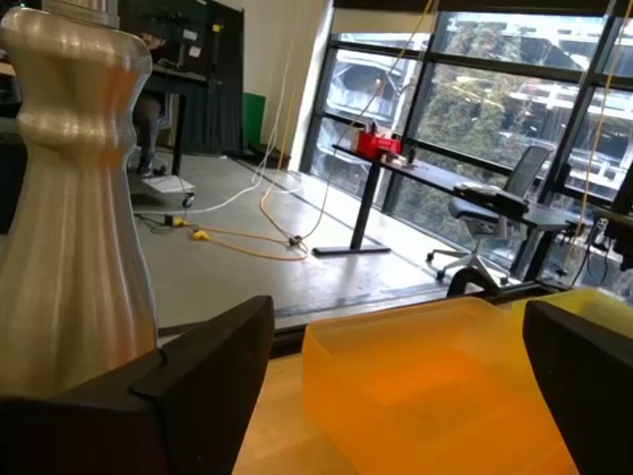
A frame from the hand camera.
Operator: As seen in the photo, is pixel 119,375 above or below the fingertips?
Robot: below
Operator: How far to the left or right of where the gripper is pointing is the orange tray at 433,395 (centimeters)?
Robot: 6.3 to the right
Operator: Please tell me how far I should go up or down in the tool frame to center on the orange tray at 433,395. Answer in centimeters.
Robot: 22.6 down
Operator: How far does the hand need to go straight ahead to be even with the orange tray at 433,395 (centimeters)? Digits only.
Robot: 24.3
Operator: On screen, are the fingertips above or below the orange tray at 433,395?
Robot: above
